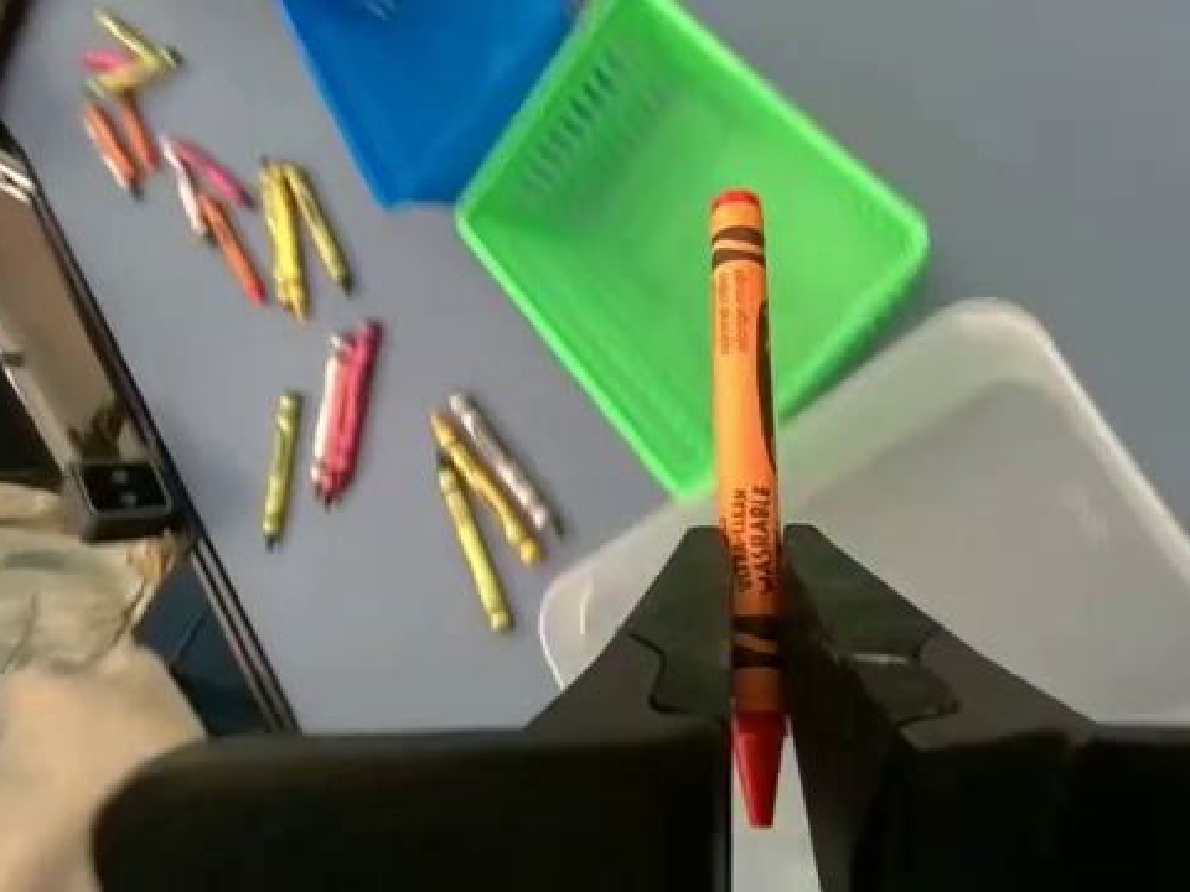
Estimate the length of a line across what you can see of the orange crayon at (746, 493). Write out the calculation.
Physical size ≈ 8.7 cm
Endpoints: (731, 191), (764, 825)
Size in pixels = √((764 − 731)² + (825 − 191)²) = 635 px
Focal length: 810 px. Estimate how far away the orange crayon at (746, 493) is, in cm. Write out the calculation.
Depth = focal length × physical size / size in pixels = 810 × 8.7 / 635 = 11.1 cm
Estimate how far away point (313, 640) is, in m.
0.441
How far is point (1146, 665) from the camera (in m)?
0.236
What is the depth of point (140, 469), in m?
0.495
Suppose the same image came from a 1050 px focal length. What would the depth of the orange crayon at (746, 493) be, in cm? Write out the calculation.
Depth = focal length × physical size / size in pixels = 1050 × 8.7 / 635 = 14.4 cm
